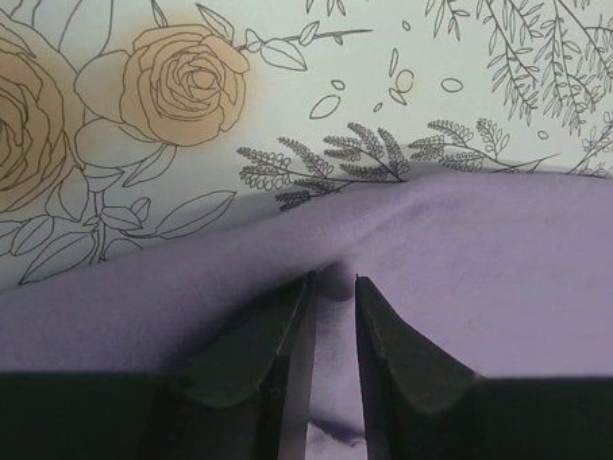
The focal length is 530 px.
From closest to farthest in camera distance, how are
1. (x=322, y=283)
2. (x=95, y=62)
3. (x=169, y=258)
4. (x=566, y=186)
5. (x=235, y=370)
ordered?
(x=235, y=370) → (x=95, y=62) → (x=169, y=258) → (x=322, y=283) → (x=566, y=186)

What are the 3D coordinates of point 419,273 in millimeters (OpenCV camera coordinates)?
(36, 14, 169)

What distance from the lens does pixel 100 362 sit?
12.6 centimetres

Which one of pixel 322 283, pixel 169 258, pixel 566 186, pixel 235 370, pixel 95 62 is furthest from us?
pixel 566 186

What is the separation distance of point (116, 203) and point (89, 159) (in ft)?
0.038

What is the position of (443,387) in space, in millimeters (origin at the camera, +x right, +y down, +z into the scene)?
(19, 21, 71)

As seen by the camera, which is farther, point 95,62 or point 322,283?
point 322,283

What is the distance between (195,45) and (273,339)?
2.41 inches

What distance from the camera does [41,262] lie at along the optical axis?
0.382 feet

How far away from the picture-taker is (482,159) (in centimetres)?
16.2

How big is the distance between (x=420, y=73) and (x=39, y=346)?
0.112 metres

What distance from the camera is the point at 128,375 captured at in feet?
0.114

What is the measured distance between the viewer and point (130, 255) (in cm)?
12.4

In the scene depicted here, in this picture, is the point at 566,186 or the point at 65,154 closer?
the point at 65,154

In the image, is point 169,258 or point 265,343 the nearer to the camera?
point 265,343

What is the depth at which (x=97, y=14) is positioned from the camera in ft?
0.324

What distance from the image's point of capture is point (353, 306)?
16.0 centimetres

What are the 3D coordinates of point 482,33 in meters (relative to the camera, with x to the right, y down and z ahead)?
(0.048, -0.053, 0.139)

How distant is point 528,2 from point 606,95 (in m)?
0.056

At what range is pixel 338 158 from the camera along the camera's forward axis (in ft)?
0.454

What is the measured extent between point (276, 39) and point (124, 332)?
7.6cm

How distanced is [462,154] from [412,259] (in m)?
0.036

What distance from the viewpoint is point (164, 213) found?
12.4 cm
